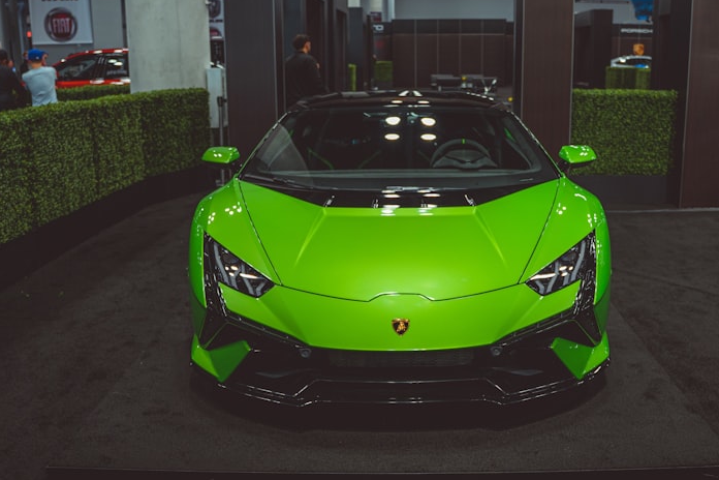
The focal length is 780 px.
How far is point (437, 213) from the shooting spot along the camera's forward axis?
11.0ft

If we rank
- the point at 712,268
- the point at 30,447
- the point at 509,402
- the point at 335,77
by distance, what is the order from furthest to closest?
the point at 335,77, the point at 712,268, the point at 30,447, the point at 509,402

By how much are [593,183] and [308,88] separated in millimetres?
3670

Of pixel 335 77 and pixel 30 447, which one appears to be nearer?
pixel 30 447

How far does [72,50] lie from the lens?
64.8ft

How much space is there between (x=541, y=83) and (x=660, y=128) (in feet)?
4.67

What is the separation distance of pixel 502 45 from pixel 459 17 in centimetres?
1065

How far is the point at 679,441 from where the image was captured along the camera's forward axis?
2.98 m

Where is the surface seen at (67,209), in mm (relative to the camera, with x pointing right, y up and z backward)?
(-2507, 267, -6811)

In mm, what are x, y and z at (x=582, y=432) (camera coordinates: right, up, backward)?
(889, -768, -3083)

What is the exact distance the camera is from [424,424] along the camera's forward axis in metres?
3.16

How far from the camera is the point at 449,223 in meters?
3.28

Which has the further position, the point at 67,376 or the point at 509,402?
the point at 67,376

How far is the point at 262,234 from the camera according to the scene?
3.28m

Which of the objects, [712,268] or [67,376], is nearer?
[67,376]

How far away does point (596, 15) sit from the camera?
23.6m

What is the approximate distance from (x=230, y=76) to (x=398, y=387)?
272 inches

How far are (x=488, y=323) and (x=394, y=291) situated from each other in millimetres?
365

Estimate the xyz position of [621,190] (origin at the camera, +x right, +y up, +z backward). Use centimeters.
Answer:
(300, 56, -872)

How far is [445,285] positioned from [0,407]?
7.64 ft

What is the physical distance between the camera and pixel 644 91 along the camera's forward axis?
28.1 ft

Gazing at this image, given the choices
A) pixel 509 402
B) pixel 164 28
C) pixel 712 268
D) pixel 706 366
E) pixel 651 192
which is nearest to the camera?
pixel 509 402

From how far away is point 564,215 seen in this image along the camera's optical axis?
3.40 m
